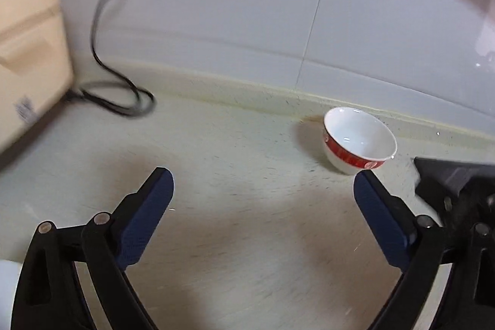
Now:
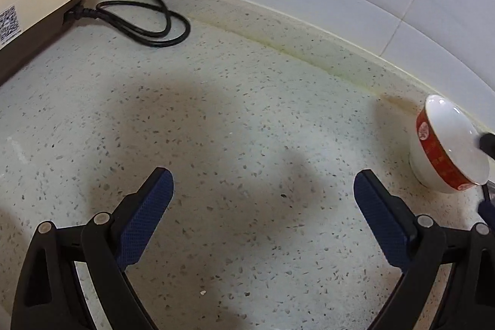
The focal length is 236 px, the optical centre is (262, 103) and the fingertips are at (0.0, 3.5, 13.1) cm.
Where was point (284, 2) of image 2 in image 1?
[216, 68]
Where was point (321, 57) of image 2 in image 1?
[250, 102]
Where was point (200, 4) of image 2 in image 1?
[157, 79]
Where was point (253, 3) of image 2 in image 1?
[195, 72]
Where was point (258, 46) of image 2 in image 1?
[204, 103]
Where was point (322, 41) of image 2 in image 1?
[248, 90]
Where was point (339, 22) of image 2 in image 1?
[258, 74]
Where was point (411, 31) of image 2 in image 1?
[312, 65]
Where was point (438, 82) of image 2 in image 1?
[344, 95]
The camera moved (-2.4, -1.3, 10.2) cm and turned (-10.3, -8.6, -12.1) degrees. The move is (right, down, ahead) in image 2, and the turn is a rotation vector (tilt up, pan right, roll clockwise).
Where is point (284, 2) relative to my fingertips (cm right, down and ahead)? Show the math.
In image 1: (216, 68)
Lens distortion: too large to triangulate
Depth ≈ 24.7 cm
Right of the camera ≈ 2.5 cm
Down from the camera ≈ -11.4 cm
From the fingertips = (right, down, depth) - fingertips = (2.5, -11.4, 24.7) - (0.0, 3.5, 13.1) = (2.5, -14.9, 11.6) cm
Between the fingers? no
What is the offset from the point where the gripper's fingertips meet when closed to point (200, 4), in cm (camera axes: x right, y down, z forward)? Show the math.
In image 1: (157, 79)
Lens distortion: too large to triangulate
Depth ≈ 26.3 cm
Right of the camera ≈ -7.6 cm
Down from the camera ≈ -12.1 cm
From the fingertips = (right, down, depth) - fingertips = (-7.6, -12.1, 26.3) - (0.0, 3.5, 13.1) = (-7.6, -15.6, 13.2) cm
Between the fingers? no
